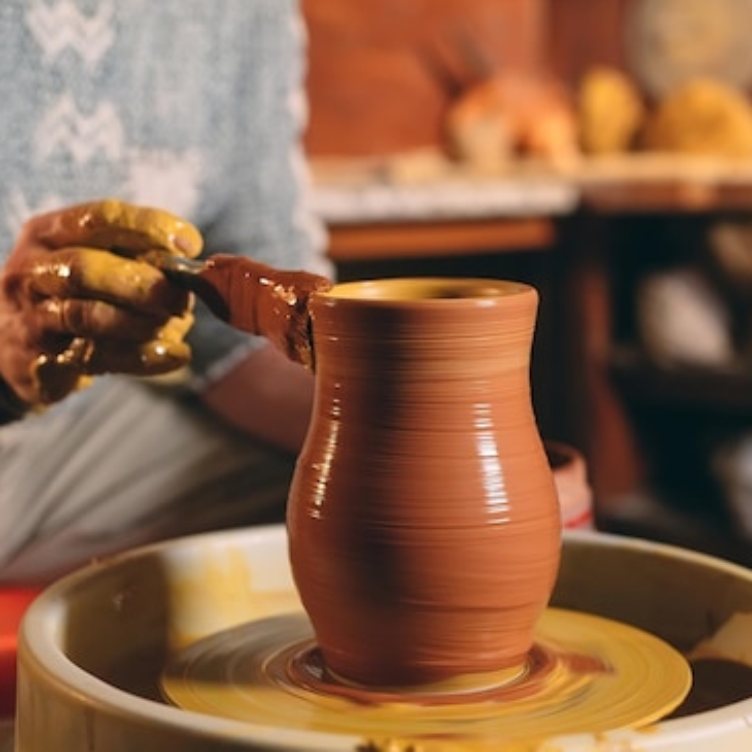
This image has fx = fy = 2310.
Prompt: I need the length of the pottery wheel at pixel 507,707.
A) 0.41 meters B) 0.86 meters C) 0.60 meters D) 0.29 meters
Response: D) 0.29 meters

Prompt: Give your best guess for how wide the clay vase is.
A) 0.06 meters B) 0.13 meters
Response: B) 0.13 meters

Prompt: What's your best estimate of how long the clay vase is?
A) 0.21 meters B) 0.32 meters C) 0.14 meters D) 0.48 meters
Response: A) 0.21 meters

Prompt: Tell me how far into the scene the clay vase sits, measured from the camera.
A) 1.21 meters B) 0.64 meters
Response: A) 1.21 meters

